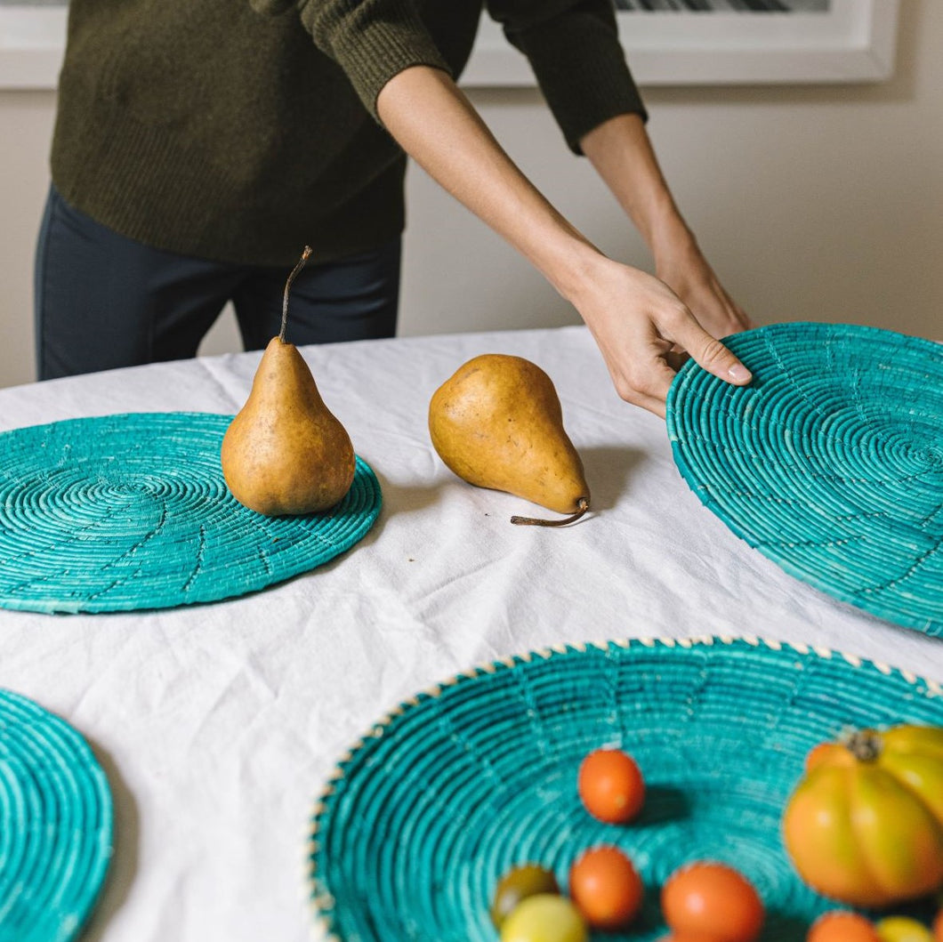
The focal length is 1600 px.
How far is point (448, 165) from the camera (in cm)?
109.7
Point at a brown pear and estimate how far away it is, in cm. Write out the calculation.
Pixel: (286, 438)
Edges: (289, 513), (307, 249)
Span in the image = √((307 − 289)² + (513 − 249)²) = 265 px
True span ≈ 15.8 cm
Distance = focal length × true span ÷ span in the image = 1600 × 15.8 ÷ 265 = 95.4 cm
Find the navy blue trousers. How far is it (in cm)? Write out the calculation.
Pixel: (188, 298)
Edges: (35, 295), (397, 301)
Span in the image = √((397 − 35)² + (301 − 295)²) = 362 px
True span ≈ 31.8 cm
Distance = focal length × true span ÷ span in the image = 1600 × 31.8 ÷ 362 = 140.6 cm
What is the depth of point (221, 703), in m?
0.81
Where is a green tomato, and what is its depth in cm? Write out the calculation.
Pixel: (520, 889)
Edges: (491, 909), (552, 870)
Span in the image = √((552 − 491)² + (909 − 870)²) = 72 px
True span ≈ 3.0 cm
Distance = focal length × true span ÷ span in the image = 1600 × 3.0 ÷ 72 = 66.7 cm
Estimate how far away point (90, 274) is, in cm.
138.0
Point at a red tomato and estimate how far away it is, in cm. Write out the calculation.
Pixel: (606, 888)
Edges: (592, 848), (619, 928)
Span in the image = √((619 − 592)² + (928 − 848)²) = 84 px
True span ≈ 3.6 cm
Distance = focal length × true span ÷ span in the image = 1600 × 3.6 ÷ 84 = 68.6 cm
